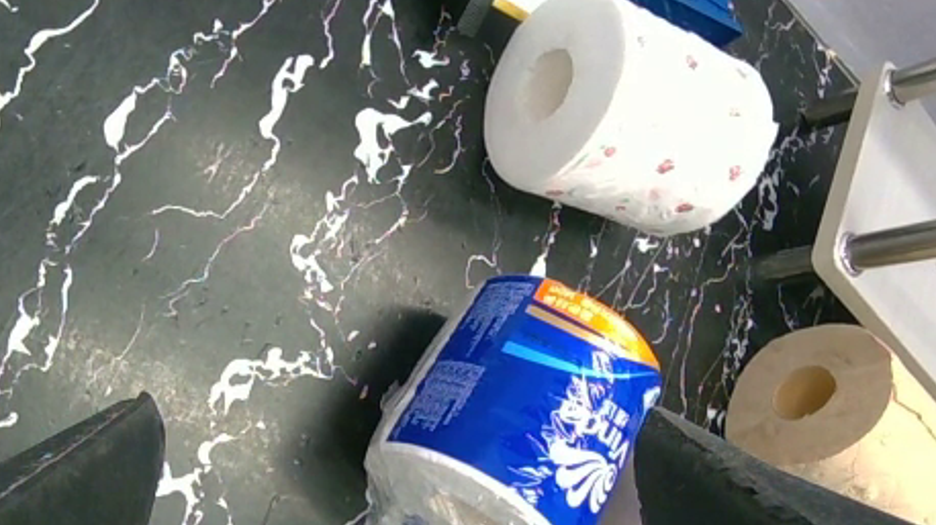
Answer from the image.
<question>The location of the white roll at 618,117: how do I move the tan roll at 828,405 there, using the camera's left/right, up/down and forward/back?
[a] right 15.7 cm, up 14.8 cm, back 10.5 cm
[b] left 15.7 cm, up 14.8 cm, back 10.5 cm
[c] right 15.7 cm, down 14.8 cm, back 10.5 cm
[d] left 15.7 cm, down 14.8 cm, back 10.5 cm</question>
<answer>[b]</answer>
<question>At a 4.4 cm opening, is the white roll at 618,117 too wide for the gripper fingers?
[a] Yes
[b] No</question>
<answer>[a]</answer>
